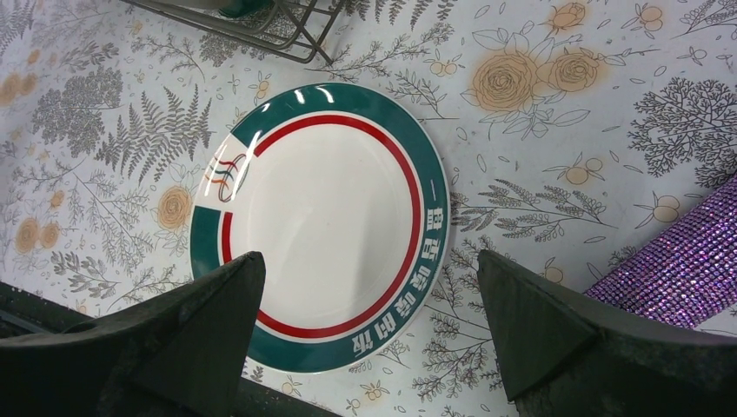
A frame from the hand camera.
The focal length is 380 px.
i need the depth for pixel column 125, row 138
~37.8 centimetres

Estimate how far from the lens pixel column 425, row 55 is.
~27.2 centimetres

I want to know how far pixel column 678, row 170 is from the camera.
~20.2 centimetres

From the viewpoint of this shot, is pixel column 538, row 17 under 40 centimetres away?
yes

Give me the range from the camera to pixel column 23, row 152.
~44.4 centimetres

